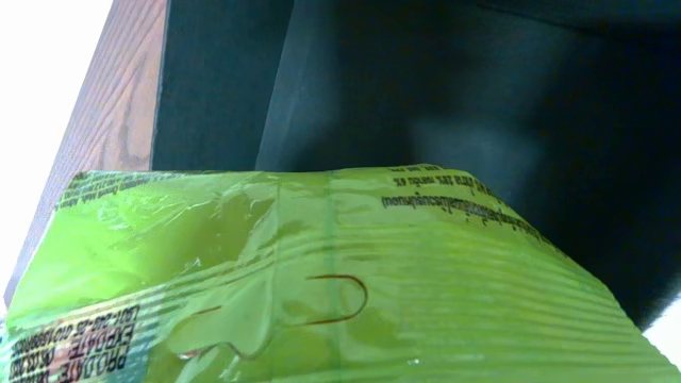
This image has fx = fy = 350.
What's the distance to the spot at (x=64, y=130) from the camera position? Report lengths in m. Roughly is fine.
roughly 0.40 metres
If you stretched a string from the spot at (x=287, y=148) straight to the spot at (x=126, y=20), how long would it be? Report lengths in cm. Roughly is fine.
roughly 21 centimetres
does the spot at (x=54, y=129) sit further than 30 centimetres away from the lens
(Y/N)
Y
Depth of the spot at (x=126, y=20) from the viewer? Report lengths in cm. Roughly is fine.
roughly 30 centimetres
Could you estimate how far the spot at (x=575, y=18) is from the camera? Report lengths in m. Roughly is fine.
roughly 0.13 metres
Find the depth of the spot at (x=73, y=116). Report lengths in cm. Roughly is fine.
roughly 38 centimetres
